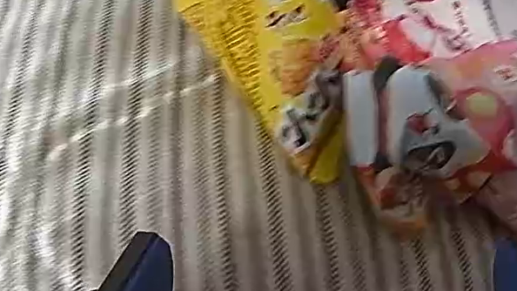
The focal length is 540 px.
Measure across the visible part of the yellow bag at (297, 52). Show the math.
Actual size ≈ 4.6 cm
Edge pixels: (239, 93), (346, 18)
Size in pixels = √((346 − 239)² + (93 − 18)²) = 131 px
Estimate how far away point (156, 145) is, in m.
0.18
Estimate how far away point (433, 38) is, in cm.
19.8
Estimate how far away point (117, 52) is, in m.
0.19
